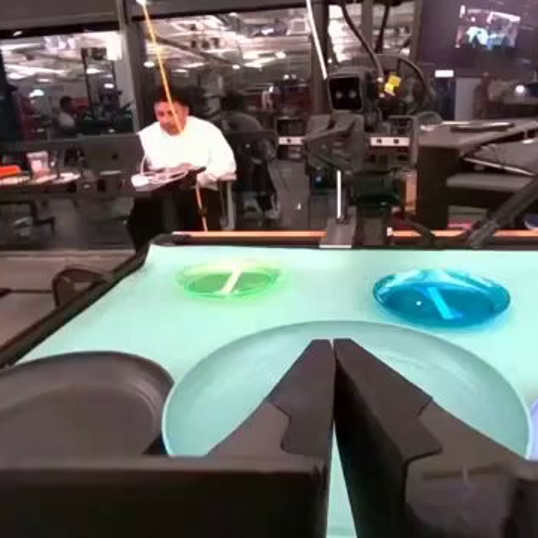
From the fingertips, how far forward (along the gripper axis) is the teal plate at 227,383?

Counting only the direction the gripper points, the teal plate at 227,383 is ahead of the jaw tips by 0.292 m.

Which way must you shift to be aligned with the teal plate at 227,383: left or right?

For alignment with the teal plate at 227,383, the direction of travel is left.

